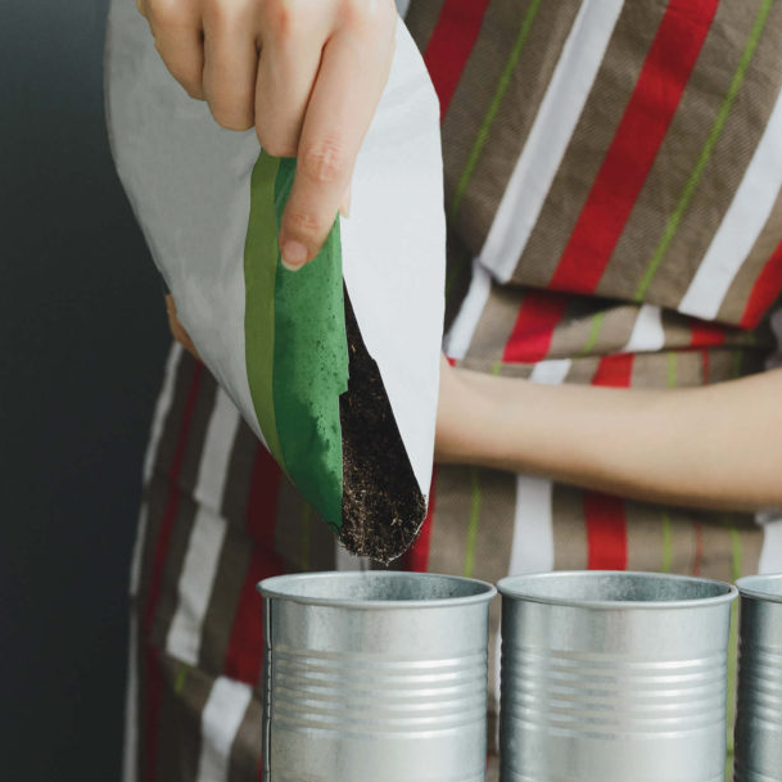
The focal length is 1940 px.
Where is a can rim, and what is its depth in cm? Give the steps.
Pixel: (379, 577)
Edge pixels: (256, 588), (495, 591)
Size in pixels = sqrt((495 - 256)^2 + (591 - 588)^2) = 239 px
Physical size ≈ 9.9 cm
Depth = focal length * physical size / size in pixels = 1940 * 9.9 / 239 = 80.4 cm
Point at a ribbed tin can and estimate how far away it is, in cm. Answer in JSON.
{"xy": [375, 733], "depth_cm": 76.6}
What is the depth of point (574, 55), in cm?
108.0
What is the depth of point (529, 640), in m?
0.78
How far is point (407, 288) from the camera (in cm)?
83.4
